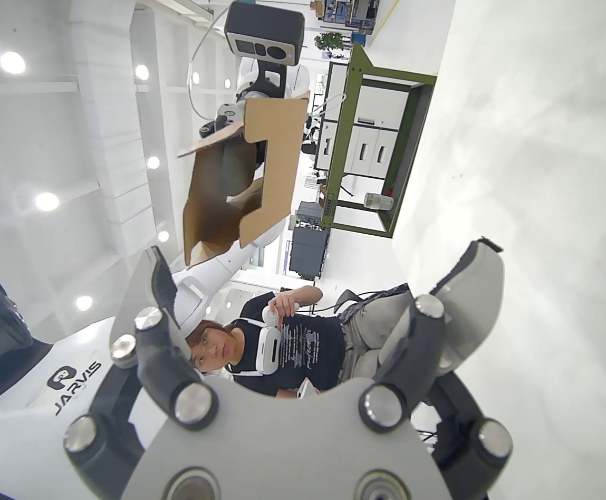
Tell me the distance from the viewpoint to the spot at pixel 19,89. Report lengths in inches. 99.7 in.
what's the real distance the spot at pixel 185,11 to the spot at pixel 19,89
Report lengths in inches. 129.1 in.
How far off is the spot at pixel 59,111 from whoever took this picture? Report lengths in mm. 3002 mm.
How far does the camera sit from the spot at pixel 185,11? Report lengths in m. 4.179 m.
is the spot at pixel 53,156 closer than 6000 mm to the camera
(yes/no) Yes.
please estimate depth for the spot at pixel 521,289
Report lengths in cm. 25.6 cm.
